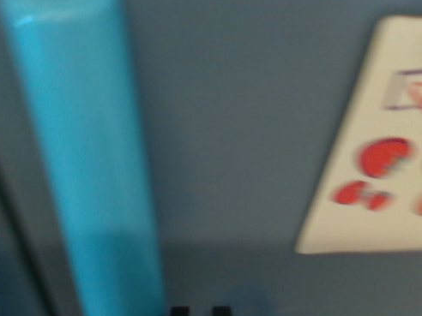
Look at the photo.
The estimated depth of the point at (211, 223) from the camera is 13.6 cm.
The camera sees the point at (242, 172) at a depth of 12.9 cm.
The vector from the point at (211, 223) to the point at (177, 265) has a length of 1.7 cm.
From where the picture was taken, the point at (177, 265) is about 14.2 cm away.
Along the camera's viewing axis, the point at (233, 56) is 11.2 cm out.
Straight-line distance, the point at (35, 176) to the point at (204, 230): 4.5 cm.
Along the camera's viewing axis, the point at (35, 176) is 11.7 cm out.
